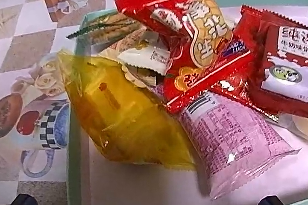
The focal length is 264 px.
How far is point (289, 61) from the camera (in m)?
0.15
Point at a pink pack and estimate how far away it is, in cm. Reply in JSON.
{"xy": [230, 143], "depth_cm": 15.0}
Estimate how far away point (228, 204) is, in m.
0.16
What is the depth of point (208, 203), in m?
0.17
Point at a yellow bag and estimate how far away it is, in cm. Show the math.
Location: (127, 117)
Edges: (91, 140), (151, 91)
Apparent size = √((151 - 91)² + (140 - 91)²) = 77 px
Real size ≈ 5.0 cm
Depth = focal length × real size / apparent size = 264 × 5.0 / 77 = 17.1 cm
